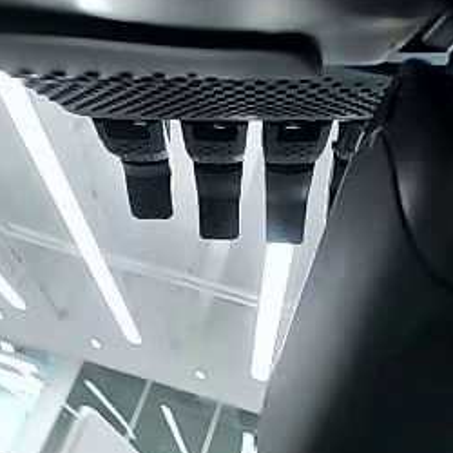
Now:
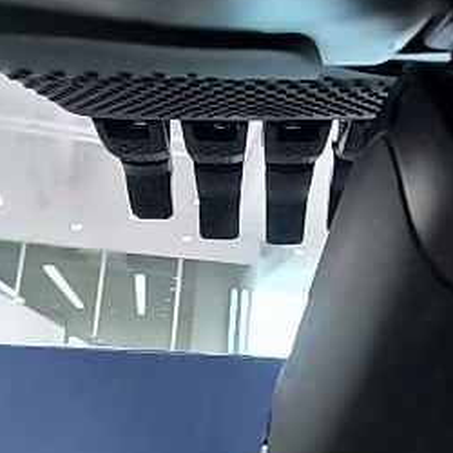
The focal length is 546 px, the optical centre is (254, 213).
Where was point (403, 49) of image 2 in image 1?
on the gripper
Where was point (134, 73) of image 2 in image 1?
on the gripper
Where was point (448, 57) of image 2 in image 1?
on the gripper
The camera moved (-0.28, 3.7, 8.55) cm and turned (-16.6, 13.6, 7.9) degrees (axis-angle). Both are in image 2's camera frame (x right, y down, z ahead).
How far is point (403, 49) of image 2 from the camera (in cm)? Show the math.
Same point in image 1: it moves with the camera, so can't triangulate
Estimated depth ≈ 6.5 cm
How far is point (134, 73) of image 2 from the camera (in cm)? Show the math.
Same point in image 1: it moves with the camera, so can't triangulate
Estimated depth ≈ 7.6 cm
